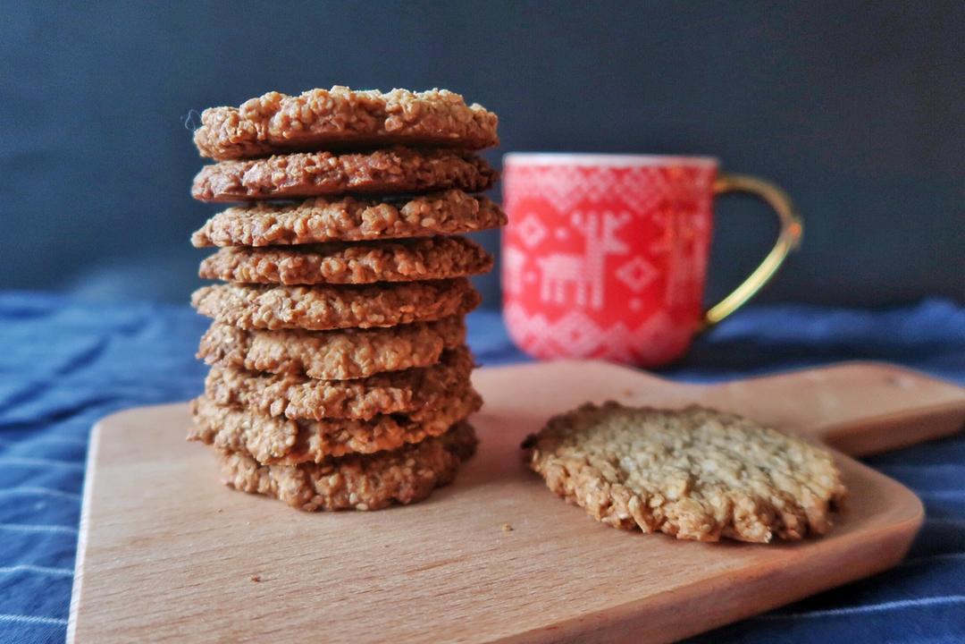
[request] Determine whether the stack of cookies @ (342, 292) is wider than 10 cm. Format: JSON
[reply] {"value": false}
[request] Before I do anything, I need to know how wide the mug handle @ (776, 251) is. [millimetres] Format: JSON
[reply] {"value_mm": 39}
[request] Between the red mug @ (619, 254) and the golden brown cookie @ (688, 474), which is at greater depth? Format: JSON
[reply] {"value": "red mug"}
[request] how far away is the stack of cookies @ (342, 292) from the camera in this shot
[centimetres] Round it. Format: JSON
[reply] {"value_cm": 26}
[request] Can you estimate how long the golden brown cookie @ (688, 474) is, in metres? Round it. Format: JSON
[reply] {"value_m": 0.09}
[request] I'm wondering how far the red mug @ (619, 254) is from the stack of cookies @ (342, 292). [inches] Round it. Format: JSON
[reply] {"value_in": 6}
